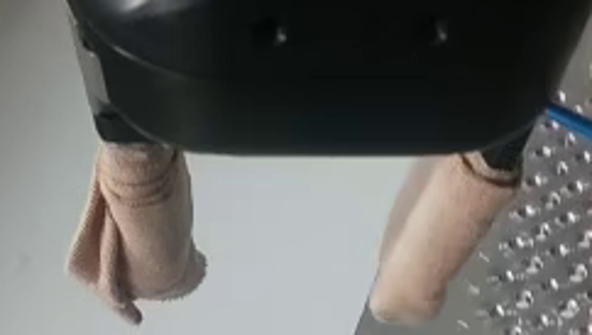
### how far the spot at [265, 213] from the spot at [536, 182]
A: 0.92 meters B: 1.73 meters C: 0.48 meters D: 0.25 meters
A: 0.92 meters

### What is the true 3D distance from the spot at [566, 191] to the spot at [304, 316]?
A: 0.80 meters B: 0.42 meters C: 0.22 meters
A: 0.80 meters

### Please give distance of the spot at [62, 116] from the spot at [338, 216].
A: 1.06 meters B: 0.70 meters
B: 0.70 meters

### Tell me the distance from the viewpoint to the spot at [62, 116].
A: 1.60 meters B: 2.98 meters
A: 1.60 meters

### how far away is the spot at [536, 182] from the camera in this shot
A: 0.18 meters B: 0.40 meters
B: 0.40 meters

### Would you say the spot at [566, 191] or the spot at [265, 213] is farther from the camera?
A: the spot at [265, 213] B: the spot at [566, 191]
A: the spot at [265, 213]

